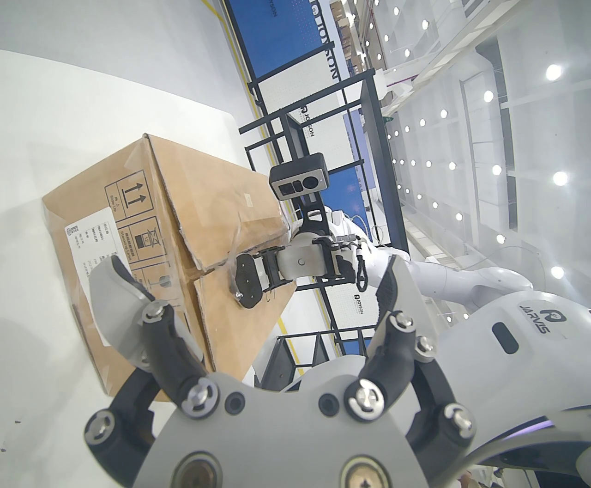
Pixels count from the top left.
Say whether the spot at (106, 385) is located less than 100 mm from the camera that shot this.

No.

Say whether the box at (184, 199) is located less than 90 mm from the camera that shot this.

No.

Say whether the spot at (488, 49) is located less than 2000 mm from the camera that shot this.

No.

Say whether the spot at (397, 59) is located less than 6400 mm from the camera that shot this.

Yes.

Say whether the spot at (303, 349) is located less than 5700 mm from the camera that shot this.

Yes.

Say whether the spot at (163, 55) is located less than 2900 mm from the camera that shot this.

Yes.

